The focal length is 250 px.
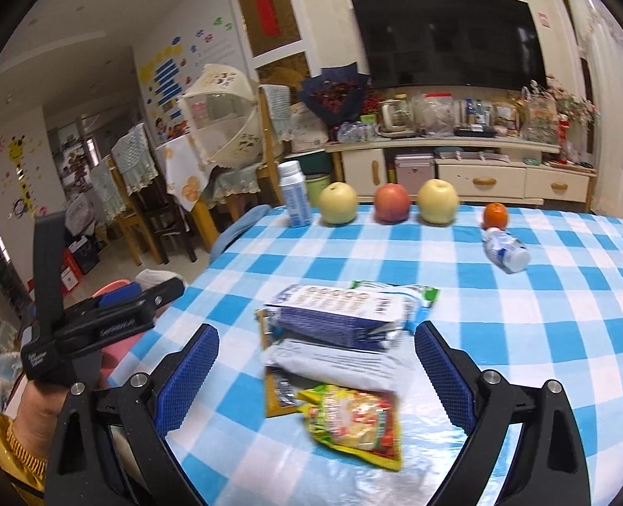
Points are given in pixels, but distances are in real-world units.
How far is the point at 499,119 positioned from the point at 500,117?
0.021 metres

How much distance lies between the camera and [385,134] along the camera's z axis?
4.194 ft

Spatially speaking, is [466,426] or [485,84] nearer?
[466,426]

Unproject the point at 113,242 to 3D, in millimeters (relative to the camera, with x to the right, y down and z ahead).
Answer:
(-2735, -150, 2713)

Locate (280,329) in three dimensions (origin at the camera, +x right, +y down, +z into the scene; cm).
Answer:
(-3.6, 8.7, 27.6)

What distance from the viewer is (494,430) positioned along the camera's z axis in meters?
0.040

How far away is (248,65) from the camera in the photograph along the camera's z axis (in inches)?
58.93

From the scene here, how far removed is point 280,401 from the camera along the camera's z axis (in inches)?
8.02

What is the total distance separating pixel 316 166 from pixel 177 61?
1.836 meters

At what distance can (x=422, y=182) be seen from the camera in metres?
1.266

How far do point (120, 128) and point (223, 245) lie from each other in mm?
5106

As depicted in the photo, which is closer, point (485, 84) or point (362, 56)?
point (485, 84)

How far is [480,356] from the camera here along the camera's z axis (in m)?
0.195

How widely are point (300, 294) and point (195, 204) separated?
1339mm

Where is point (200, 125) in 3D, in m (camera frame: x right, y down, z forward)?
(-0.626, -0.711, 1.194)

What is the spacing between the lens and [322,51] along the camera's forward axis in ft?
4.286

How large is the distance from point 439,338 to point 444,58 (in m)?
1.697

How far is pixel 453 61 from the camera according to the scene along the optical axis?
3.319 ft

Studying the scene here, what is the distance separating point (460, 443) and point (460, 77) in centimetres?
171.8

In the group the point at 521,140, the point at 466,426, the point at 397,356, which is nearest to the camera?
the point at 466,426

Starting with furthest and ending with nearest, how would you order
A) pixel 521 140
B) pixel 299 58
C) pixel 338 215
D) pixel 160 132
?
pixel 160 132
pixel 299 58
pixel 521 140
pixel 338 215

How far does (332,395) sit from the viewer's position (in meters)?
0.180

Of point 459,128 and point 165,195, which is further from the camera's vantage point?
point 165,195
